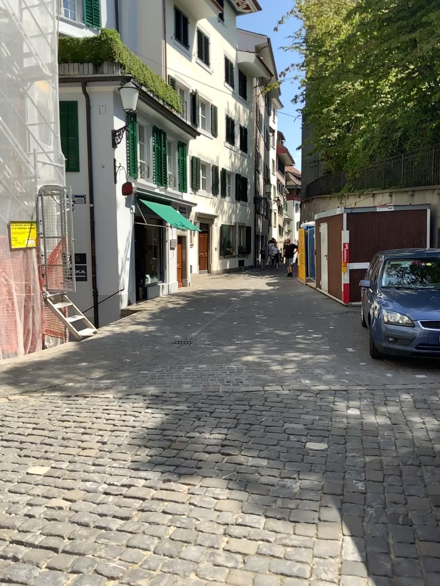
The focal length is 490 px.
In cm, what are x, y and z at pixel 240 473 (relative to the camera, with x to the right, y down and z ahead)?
(14, 126, 335)

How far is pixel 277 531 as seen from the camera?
2.66 m

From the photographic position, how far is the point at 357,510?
112 inches

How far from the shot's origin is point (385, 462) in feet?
11.4

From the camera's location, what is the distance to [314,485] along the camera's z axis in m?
3.17

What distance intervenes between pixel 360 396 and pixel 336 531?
2.48m

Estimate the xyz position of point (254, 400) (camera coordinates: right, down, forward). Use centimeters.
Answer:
(34, 111, 495)

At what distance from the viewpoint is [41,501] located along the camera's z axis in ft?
9.96

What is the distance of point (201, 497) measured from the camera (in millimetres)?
3035

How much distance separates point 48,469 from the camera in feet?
11.5

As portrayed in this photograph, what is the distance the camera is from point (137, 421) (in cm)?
446

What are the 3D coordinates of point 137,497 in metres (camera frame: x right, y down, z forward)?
(-0.52, 1.29, 3.05)

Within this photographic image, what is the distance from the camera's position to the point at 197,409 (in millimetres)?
4715

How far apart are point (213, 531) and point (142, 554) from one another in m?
0.42
